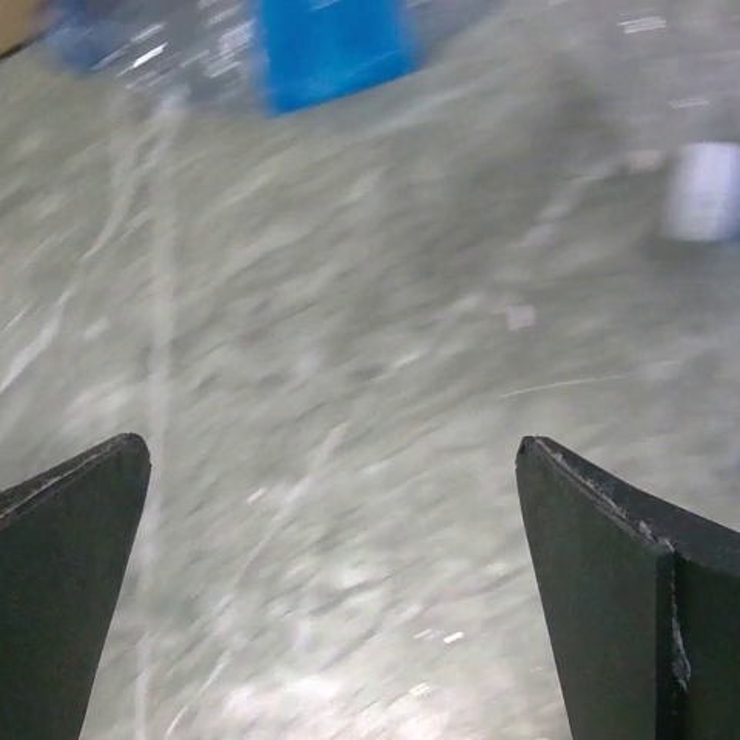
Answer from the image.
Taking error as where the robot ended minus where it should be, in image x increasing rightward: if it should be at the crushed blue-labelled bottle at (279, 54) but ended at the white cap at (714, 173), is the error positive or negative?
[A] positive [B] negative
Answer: [A]
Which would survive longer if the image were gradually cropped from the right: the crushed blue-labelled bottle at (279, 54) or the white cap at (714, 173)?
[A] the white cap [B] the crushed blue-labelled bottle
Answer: [B]
